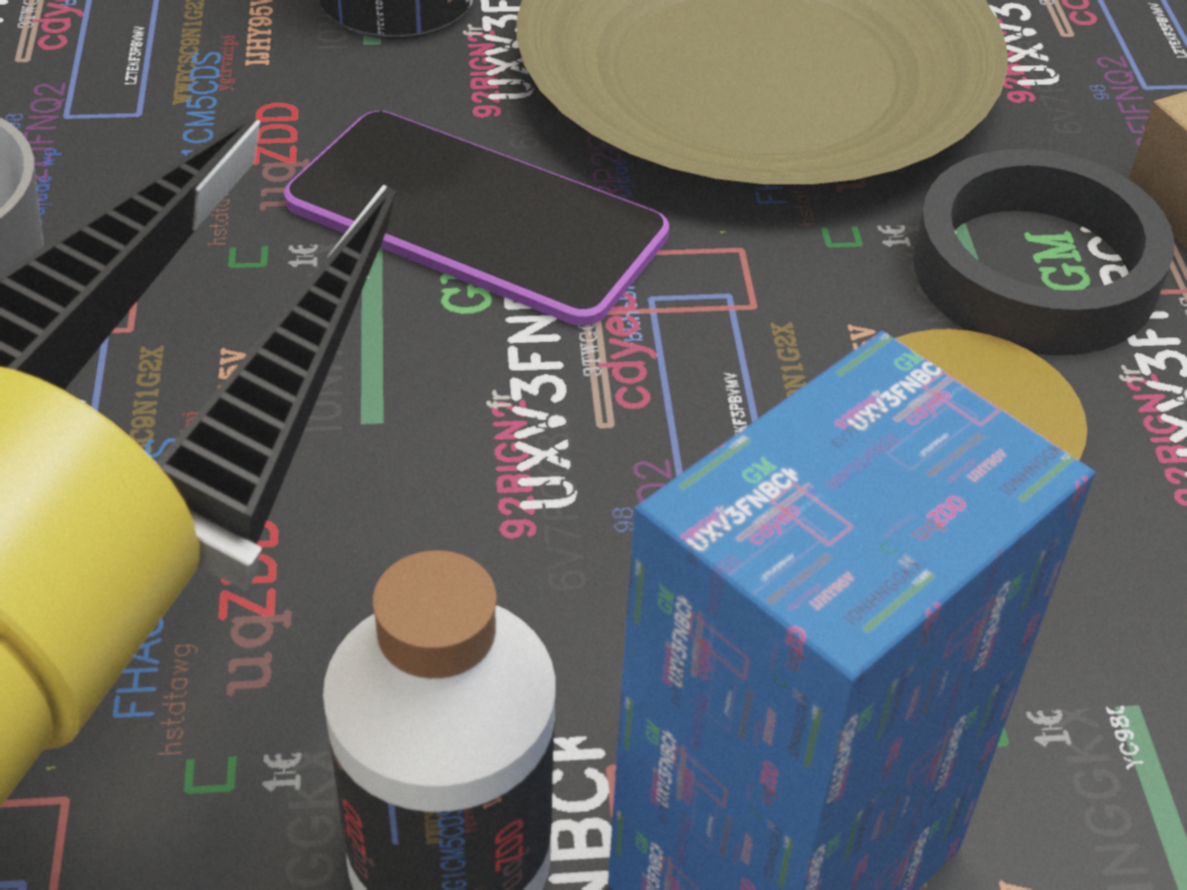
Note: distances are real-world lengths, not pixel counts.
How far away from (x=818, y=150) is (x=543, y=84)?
0.396ft

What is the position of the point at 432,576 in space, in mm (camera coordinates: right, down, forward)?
(-40, 32, 430)

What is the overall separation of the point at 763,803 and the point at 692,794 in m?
0.030

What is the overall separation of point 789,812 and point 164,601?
15.4cm

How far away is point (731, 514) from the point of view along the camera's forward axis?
383 mm

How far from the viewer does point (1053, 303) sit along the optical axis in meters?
0.653

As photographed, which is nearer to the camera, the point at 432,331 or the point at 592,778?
the point at 592,778

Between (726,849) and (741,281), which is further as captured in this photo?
(741,281)

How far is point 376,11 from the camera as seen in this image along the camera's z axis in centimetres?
78.4

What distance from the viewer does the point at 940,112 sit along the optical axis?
0.748 metres

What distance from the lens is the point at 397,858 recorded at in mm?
462

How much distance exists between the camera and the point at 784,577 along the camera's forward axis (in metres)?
0.372

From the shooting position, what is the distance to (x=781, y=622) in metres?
0.364

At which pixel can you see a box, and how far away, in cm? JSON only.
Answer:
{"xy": [833, 633], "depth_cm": 36.2}

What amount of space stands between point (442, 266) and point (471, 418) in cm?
8.0

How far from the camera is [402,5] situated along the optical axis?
2.565 ft

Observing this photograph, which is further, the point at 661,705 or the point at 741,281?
the point at 741,281

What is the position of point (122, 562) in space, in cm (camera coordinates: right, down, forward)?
(-10.5, 2.6, 38.6)
